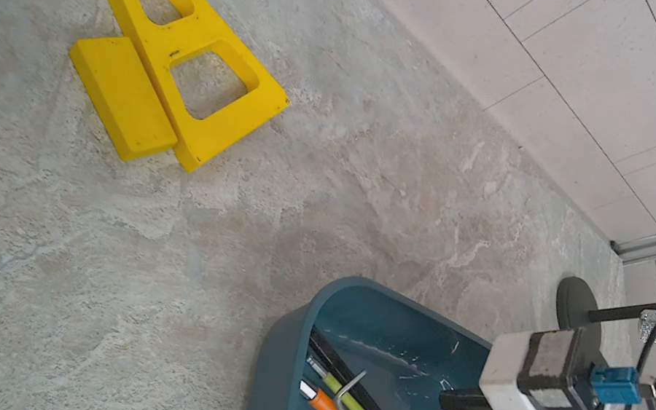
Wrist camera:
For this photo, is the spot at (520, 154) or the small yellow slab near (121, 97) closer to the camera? The small yellow slab near (121, 97) is closest.
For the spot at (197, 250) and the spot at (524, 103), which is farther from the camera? The spot at (524, 103), it's more distant.
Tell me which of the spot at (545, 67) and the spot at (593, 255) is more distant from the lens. The spot at (593, 255) is deeper.
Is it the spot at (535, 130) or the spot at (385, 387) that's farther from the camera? The more distant is the spot at (535, 130).
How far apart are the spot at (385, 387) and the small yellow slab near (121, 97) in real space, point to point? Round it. Somewhere around 25 centimeters.
